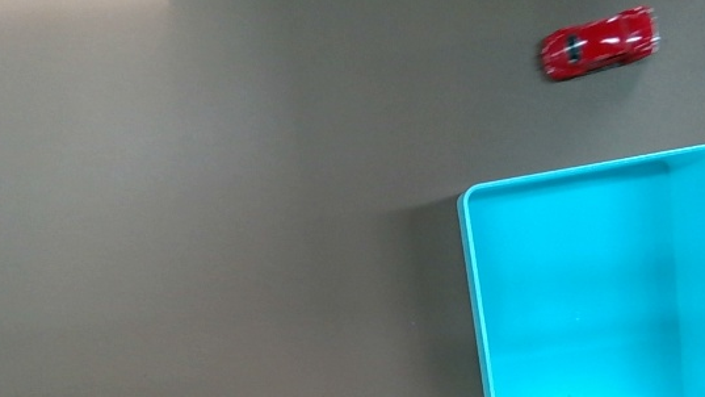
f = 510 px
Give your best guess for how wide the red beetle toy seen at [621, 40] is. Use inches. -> Approx. 2 in.
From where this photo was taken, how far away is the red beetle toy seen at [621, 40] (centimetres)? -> Approx. 50 cm.
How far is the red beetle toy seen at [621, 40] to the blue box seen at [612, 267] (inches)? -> Approx. 9 in.
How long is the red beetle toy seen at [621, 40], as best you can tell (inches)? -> Approx. 4 in.
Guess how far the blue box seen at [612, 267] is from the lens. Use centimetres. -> Approx. 54 cm.
